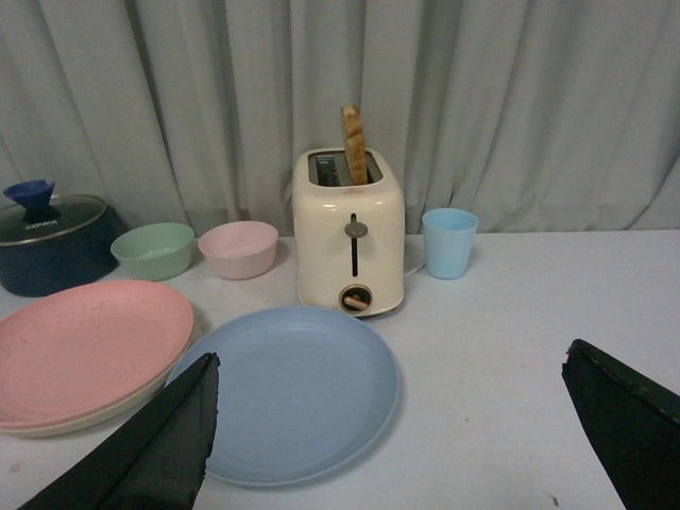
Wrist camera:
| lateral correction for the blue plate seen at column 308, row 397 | left |
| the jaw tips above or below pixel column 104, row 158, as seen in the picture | below |
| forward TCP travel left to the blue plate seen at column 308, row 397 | 21.8 centimetres |
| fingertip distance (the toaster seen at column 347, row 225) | 35.4 centimetres |
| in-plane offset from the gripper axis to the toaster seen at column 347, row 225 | 0.1 centimetres to the left, 12.4 centimetres down |
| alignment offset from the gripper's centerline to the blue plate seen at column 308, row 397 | 4.0 centimetres to the left, 25.8 centimetres down |
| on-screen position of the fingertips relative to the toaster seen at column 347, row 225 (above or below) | below |
